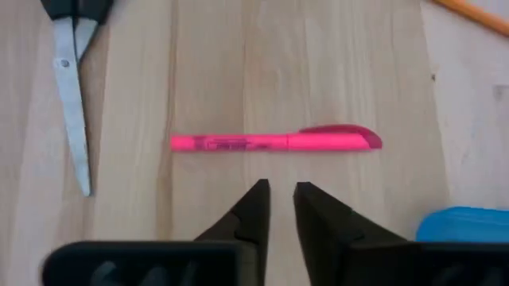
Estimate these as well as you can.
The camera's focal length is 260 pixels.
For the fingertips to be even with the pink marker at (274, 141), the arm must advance 2.7 in.
